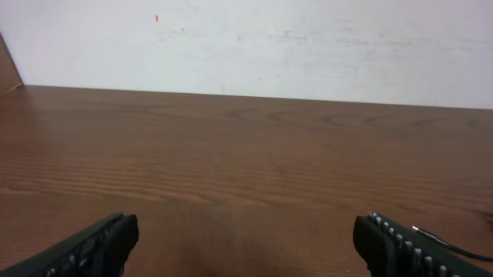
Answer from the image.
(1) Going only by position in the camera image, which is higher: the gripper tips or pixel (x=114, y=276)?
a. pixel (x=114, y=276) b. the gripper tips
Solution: b. the gripper tips
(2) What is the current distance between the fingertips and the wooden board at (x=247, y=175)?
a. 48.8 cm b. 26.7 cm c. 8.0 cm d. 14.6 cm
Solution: b. 26.7 cm
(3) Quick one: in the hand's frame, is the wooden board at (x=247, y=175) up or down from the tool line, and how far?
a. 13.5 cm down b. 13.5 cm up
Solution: a. 13.5 cm down
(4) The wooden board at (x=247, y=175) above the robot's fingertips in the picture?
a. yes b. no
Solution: a. yes
